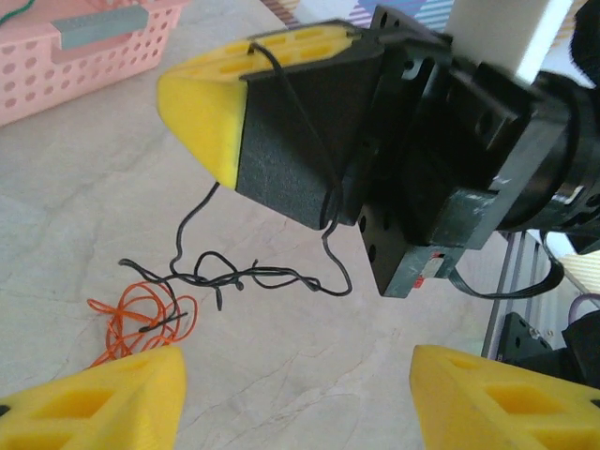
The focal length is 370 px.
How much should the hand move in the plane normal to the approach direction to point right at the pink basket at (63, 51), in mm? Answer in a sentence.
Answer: You'd move 159 millimeters left and 71 millimeters up.
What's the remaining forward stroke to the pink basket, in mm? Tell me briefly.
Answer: 210 millimeters along the approach axis.
